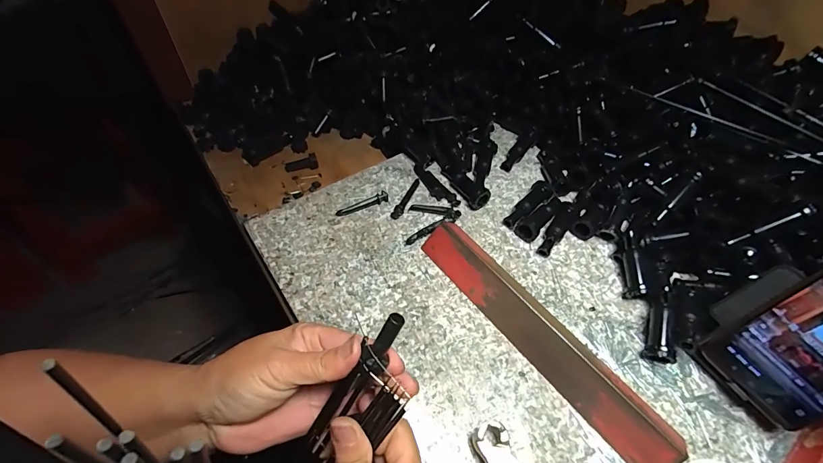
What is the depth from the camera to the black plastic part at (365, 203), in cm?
41.9
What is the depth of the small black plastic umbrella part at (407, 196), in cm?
42.9
